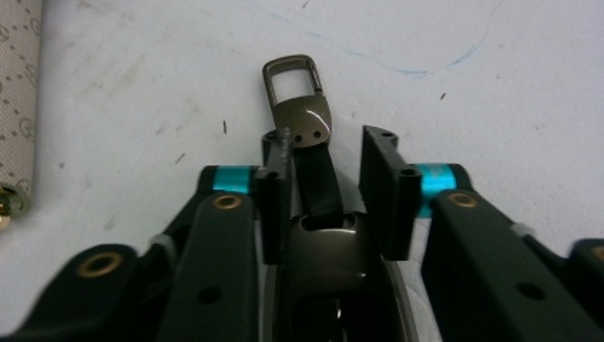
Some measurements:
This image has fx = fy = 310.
Question: From the camera's point of view, which is nearer: point (438, 53) or the dark key fob at (324, 252)?
Answer: dark key fob at (324, 252)

Question: How far from the dark key fob at (324, 252) is point (438, 53), in centimeters? Just the number.
Answer: 10.0

Question: From the camera, how far is point (64, 94), in centimeters? Just the number.
Answer: 12.5

Question: Checking: how far is point (49, 70) from my camera right now, in centimeters? Just the number.
Answer: 12.9

Question: At what distance from the camera does point (89, 210) appear, in centimeters? Just the number.
Answer: 10.8

Question: Depth reading at point (420, 140), in centimeters? Just the number.
Answer: 11.6

Question: Say which is more distant from the camera: point (187, 148) or point (439, 24).
Answer: point (439, 24)

